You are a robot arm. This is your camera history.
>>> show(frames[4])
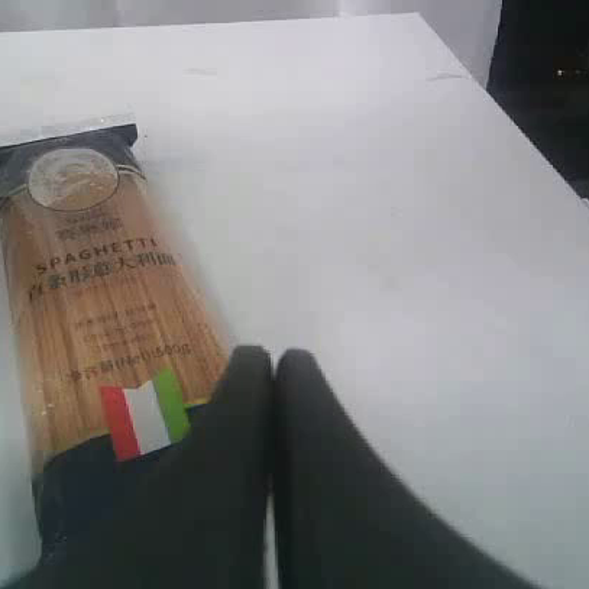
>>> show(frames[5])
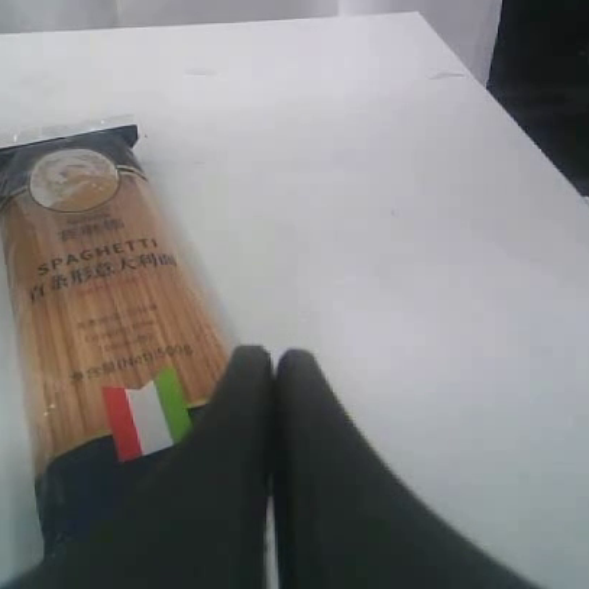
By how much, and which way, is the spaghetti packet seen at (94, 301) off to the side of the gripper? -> 0.081 metres left, approximately.
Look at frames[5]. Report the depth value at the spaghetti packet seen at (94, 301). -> Close to 0.334 metres.
